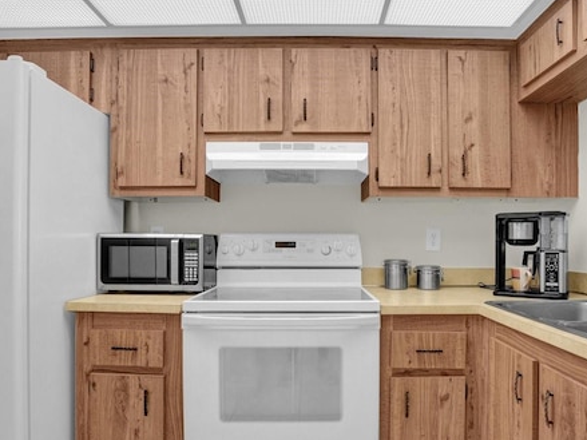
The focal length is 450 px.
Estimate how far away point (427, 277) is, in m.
2.346
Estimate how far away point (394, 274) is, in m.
2.354
